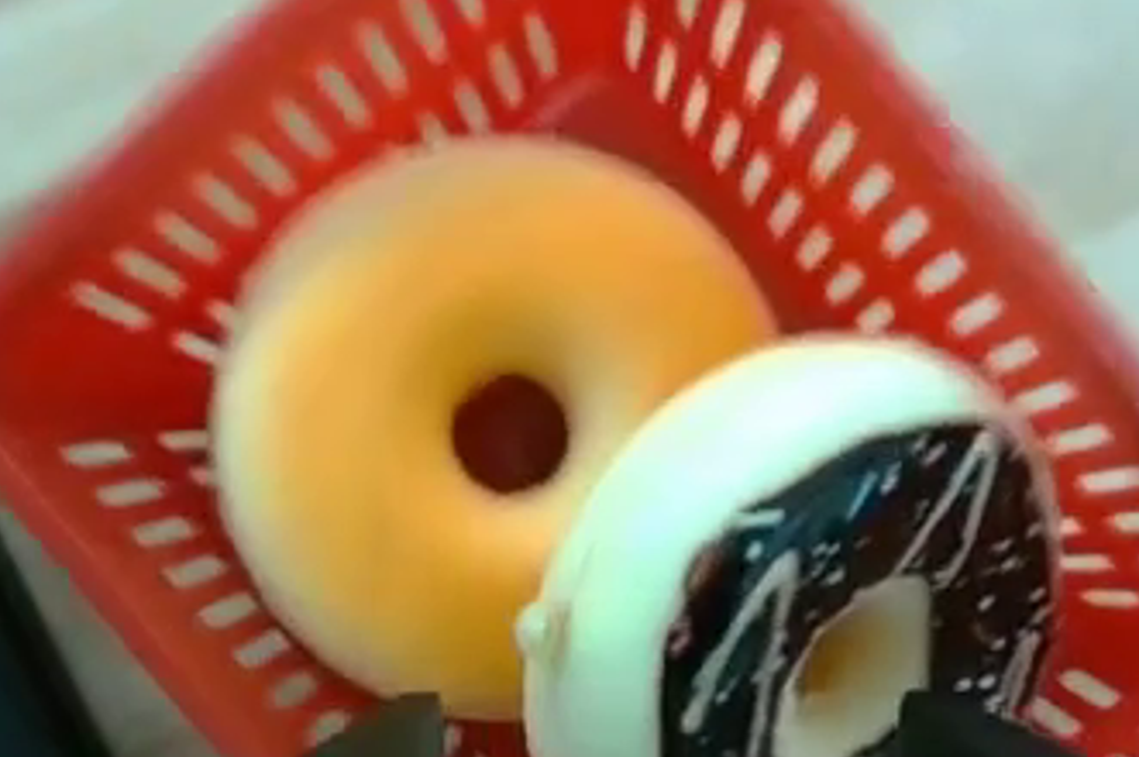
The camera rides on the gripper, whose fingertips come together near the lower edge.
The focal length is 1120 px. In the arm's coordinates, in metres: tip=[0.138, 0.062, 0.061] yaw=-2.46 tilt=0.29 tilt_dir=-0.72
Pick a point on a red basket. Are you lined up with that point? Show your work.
Red basket: at (638, 29)
Going straight down, the gripper lands at: (672, 701)
Offset right in the picture ≈ -0.003 m
Offset up in the picture ≈ 0.089 m
Picture right, in the arm's axes = (cos(yaw), sin(yaw)) = (cos(-2.46), sin(-2.46)) = (-0.777, -0.630)
Picture up, in the arm's axes = (-sin(yaw), cos(yaw)) = (0.630, -0.777)
Move = offset right × picture right + offset up × picture up = -0.003 × (-0.777, -0.630) + 0.089 × (0.630, -0.777) = (0.058, -0.067) m
Goal = tip + move = (0.138, 0.062) + (0.058, -0.067) = (0.196, -0.005) m
Length of the move = √(0.058² + (-0.067)²) = 0.089 m
Lined up (within 0.02 m)? 0.089 ≥ 0.02, so no
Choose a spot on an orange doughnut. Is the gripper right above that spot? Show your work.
Orange doughnut: at (500, 263)
Going straight down, the gripper lands at: (672, 701)
Offset right in the picture ≈ -0.021 m
Offset up in the picture ≈ 0.052 m
Picture right, in the arm's axes = (cos(yaw), sin(yaw)) = (cos(-2.46), sin(-2.46)) = (-0.777, -0.630)
Picture up, in the arm's axes = (-sin(yaw), cos(yaw)) = (0.630, -0.777)
Move = offset right × picture right + offset up × picture up = -0.021 × (-0.777, -0.630) + 0.052 × (0.630, -0.777) = (0.049, -0.027) m
Goal = tip + move = (0.138, 0.062) + (0.049, -0.027) = (0.187, 0.035) m
Length of the move = √(0.049² + (-0.027)²) = 0.056 m
Lined up (within 0.02 m)? 0.056 ≥ 0.02, so no
